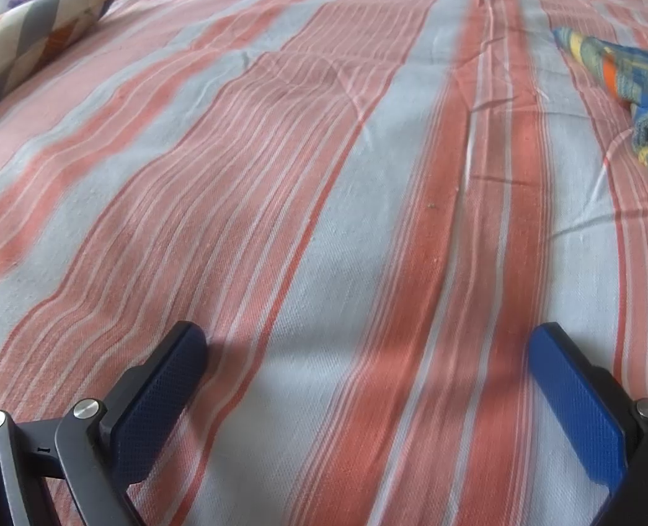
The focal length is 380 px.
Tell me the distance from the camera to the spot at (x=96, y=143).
about 6.5 inches

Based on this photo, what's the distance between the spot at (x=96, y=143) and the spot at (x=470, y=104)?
about 7.3 inches

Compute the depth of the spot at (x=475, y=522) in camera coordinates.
about 2.6 inches

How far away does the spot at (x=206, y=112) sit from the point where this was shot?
about 6.7 inches

